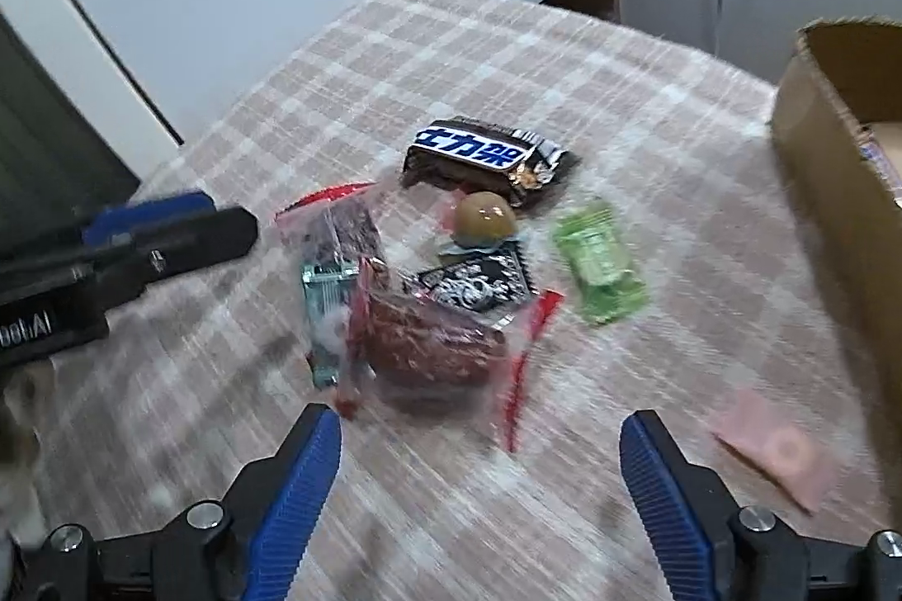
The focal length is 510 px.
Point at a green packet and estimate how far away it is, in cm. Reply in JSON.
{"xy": [589, 242], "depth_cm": 19.6}
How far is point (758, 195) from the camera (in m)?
0.196
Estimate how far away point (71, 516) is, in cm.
18.0
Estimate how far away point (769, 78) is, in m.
0.579
